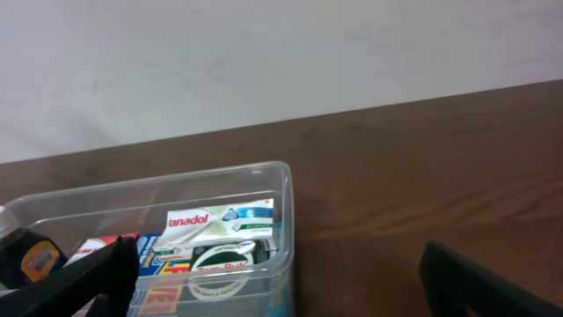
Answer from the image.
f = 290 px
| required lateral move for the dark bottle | Left. |
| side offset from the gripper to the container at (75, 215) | Left: 24 centimetres. |
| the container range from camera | 33 centimetres. |
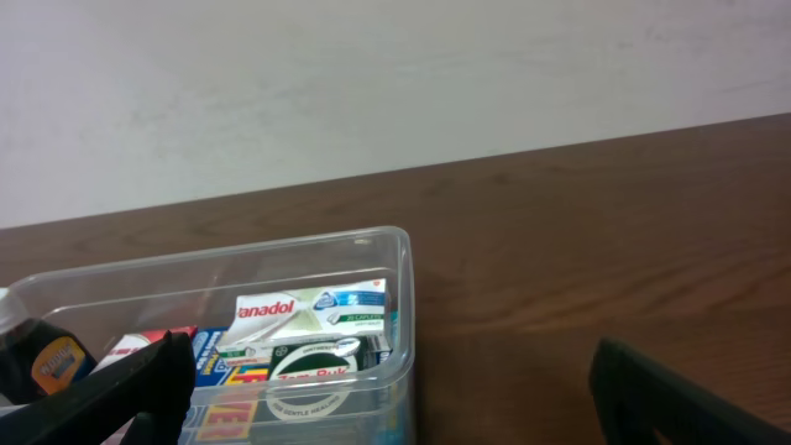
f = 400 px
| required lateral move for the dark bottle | Left. |
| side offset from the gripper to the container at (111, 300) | Left: 24 centimetres. |
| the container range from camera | 34 centimetres. |
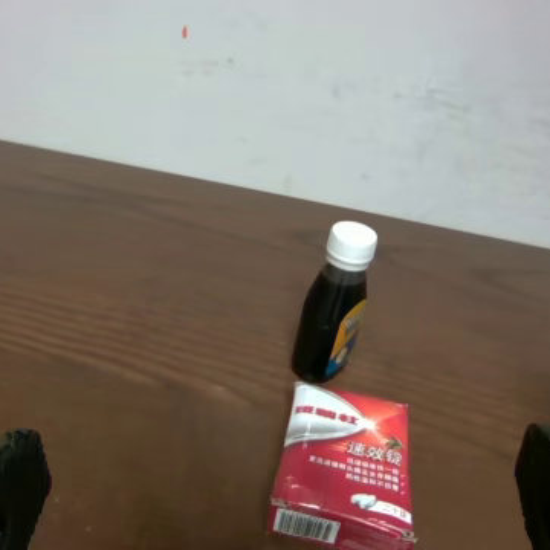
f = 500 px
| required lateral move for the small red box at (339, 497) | Right. |
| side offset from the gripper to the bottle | Right: 4 centimetres. |
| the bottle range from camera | 32 centimetres. |
